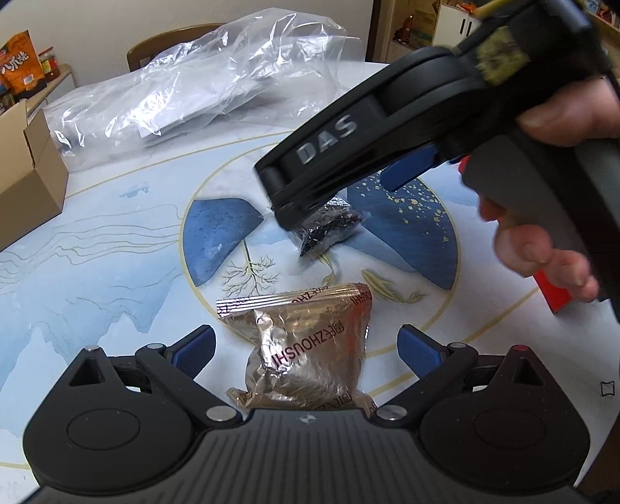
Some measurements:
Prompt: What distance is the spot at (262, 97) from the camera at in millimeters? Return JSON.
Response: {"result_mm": 322}

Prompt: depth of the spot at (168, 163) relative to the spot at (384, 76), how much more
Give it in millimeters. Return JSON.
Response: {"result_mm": 216}

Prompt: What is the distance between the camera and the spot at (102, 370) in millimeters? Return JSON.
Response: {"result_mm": 69}

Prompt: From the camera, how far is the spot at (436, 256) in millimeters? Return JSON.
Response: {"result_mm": 233}

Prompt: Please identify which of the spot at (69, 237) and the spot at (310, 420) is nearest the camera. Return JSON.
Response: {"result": "spot at (310, 420)"}

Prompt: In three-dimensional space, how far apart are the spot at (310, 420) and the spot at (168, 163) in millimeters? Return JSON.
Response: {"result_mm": 316}

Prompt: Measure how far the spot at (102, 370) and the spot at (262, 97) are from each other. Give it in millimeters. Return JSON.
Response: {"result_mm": 346}

